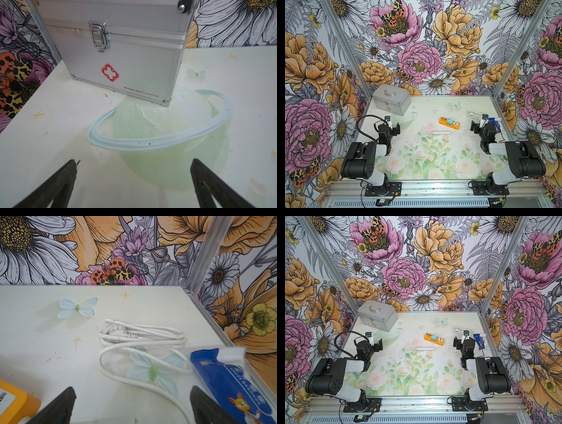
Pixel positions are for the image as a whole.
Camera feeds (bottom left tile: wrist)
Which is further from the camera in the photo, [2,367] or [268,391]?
[268,391]

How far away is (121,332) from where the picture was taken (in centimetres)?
22.3

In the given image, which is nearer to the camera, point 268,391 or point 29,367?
point 29,367

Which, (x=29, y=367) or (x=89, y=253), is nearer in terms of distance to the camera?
(x=29, y=367)

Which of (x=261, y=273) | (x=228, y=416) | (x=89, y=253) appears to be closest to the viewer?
(x=228, y=416)

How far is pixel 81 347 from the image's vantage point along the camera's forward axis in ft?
0.726

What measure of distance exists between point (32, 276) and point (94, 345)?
36.7cm

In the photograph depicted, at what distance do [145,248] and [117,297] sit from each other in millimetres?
176

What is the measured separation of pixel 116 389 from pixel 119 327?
0.100 m

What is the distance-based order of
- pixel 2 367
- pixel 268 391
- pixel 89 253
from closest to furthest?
pixel 2 367 → pixel 268 391 → pixel 89 253

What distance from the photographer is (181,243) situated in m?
0.399

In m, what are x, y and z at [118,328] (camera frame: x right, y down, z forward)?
(-0.040, 0.017, 0.226)

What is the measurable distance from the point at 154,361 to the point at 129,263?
32.7 cm

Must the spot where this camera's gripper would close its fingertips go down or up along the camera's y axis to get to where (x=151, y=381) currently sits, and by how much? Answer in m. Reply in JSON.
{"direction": "down", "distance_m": 0.041}

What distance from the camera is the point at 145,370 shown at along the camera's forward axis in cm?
20.2

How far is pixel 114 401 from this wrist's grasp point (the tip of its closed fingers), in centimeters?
9.7

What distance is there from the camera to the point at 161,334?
0.238 metres

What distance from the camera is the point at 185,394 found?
0.182 m

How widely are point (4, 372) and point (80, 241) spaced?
347mm

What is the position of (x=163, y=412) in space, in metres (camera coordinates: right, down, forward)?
(0.036, 0.122, 0.163)

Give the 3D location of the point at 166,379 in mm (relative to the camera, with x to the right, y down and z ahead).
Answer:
(46, 94, 196)

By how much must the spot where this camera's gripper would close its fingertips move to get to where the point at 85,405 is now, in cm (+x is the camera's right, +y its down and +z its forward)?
(-7.1, 5.9, 6.4)

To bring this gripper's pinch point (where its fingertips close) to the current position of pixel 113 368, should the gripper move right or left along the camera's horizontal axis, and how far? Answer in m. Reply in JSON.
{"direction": "left", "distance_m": 0.040}

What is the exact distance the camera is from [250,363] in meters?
0.294

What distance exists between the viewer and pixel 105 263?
0.397 metres

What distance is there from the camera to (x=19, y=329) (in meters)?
0.238

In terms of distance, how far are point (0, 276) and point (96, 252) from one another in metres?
0.327
